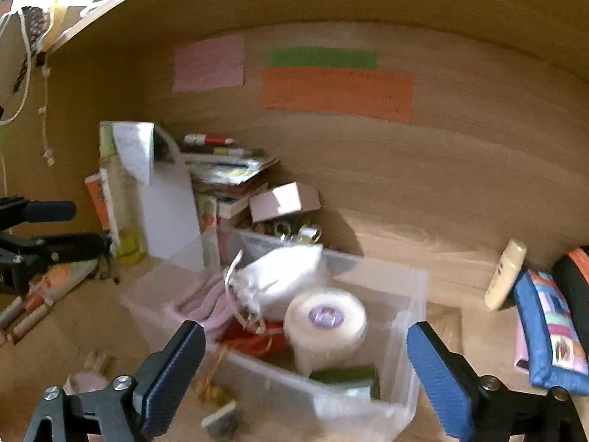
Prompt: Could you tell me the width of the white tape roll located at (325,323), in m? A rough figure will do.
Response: 0.07

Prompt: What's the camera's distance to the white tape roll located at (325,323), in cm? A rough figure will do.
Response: 22

